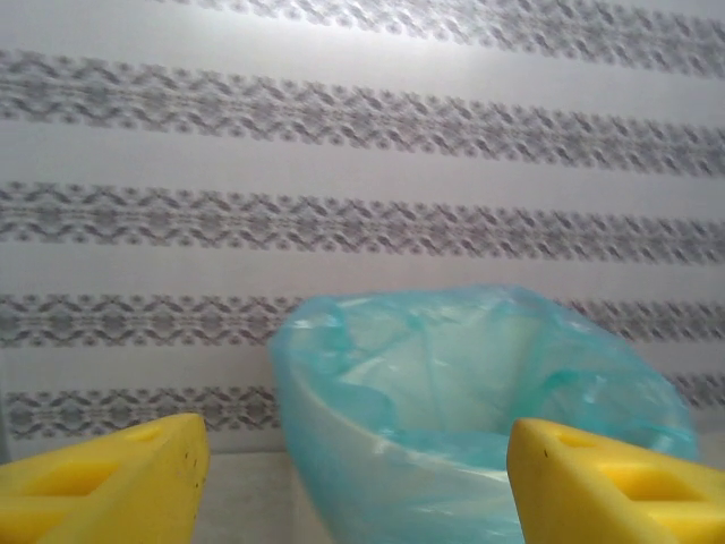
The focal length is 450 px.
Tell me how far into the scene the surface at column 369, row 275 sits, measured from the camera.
approximately 24.0 in
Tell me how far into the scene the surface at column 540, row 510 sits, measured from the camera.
approximately 3.1 in
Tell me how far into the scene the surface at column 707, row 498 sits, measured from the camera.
approximately 2.4 in
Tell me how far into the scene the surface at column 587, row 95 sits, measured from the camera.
approximately 23.4 in
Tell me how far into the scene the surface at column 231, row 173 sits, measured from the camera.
approximately 21.2 in
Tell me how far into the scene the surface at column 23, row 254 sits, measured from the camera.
approximately 20.4 in
